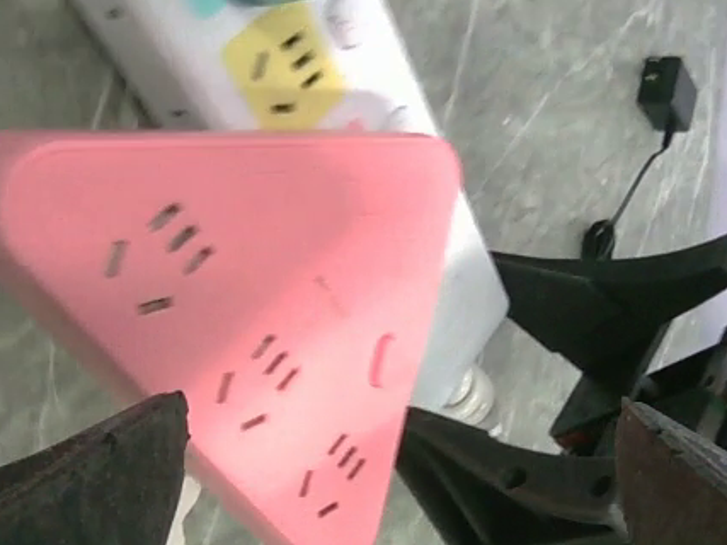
To push the pink triangular power strip near x=217, y=259 off the nearer of the photo's left and right edges, which side of it do I poke, left or right? Answer in JSON. -> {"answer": "right"}
With y measured upward from the image's bottom edge, is the y of the white power strip near x=211, y=55 less than the y of the pink triangular power strip near x=217, y=259? Answer in JSON. -> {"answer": "no"}
In the camera's view, which direction should the gripper travel to get farther from the white power strip near x=211, y=55, right or left? Answer in JSON. -> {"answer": "right"}
